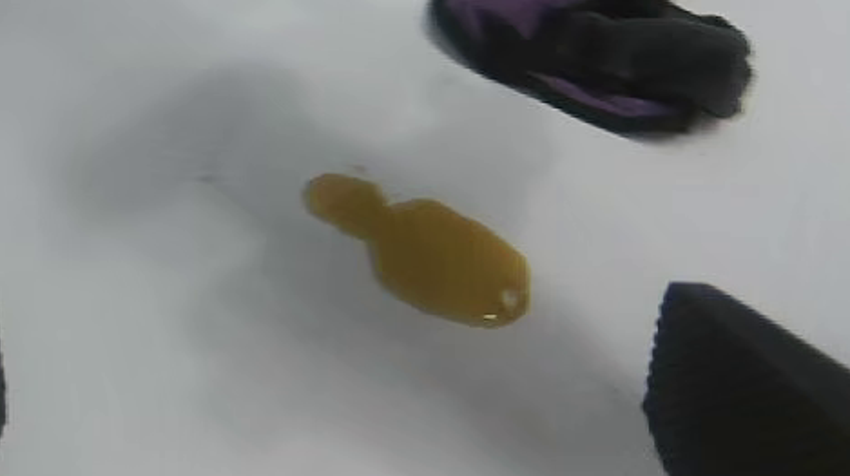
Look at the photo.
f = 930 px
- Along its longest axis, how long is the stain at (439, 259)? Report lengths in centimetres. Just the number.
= 9.3
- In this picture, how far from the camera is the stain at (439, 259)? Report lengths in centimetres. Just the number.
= 34.3
